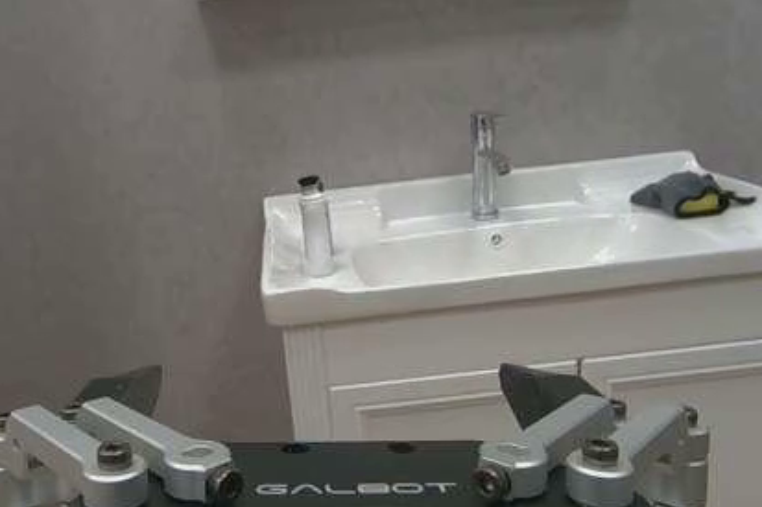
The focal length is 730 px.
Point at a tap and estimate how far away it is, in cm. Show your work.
Pixel: (489, 165)
Edges: (490, 113), (492, 218)
Size in pixels = sqrt((492 - 490)^2 + (218 - 113)^2) = 105 px
True size ≈ 18.9 cm
Depth = focal length * true size / size in pixels = 730 * 18.9 / 105 = 131.4 cm
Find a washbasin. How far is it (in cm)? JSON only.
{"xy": [569, 235], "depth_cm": 126.2}
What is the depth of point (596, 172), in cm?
134.8
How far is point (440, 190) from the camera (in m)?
1.347
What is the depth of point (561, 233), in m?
1.263
